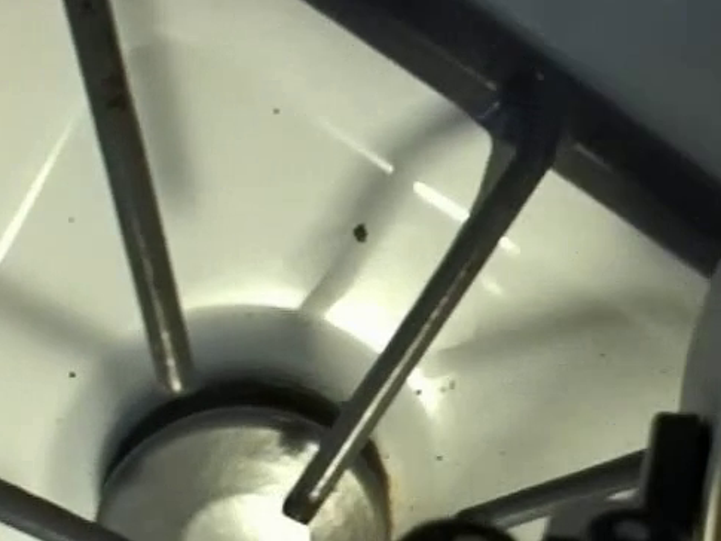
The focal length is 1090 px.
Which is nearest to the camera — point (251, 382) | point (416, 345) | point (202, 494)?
point (416, 345)

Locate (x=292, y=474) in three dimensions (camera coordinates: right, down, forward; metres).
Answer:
(-0.015, 0.047, 0.253)

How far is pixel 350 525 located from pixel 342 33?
11.4 centimetres

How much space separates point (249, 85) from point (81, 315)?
0.224 ft

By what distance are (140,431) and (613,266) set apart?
0.122m

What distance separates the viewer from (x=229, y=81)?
0.846 feet

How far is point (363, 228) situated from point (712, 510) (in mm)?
152

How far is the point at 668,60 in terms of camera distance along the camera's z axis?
23.4 centimetres

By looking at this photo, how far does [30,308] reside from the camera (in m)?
0.268

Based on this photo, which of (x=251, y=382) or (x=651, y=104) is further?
(x=251, y=382)

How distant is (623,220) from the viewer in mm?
267

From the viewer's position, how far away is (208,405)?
10.48 inches

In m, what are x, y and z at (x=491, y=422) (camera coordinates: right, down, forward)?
(0.035, 0.040, 0.285)

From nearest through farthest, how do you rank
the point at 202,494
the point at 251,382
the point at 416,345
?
the point at 416,345 → the point at 202,494 → the point at 251,382

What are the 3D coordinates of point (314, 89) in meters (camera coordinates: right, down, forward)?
(-0.010, -0.041, 0.258)

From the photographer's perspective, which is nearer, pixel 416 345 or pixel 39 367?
pixel 416 345

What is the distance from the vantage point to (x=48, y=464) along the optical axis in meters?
0.277

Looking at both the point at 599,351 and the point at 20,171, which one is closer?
the point at 20,171

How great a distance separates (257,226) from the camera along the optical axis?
267 mm

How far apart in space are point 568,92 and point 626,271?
62 mm

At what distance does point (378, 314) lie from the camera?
0.275 m

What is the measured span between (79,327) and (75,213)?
0.028m

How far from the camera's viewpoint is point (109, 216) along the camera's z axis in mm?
265
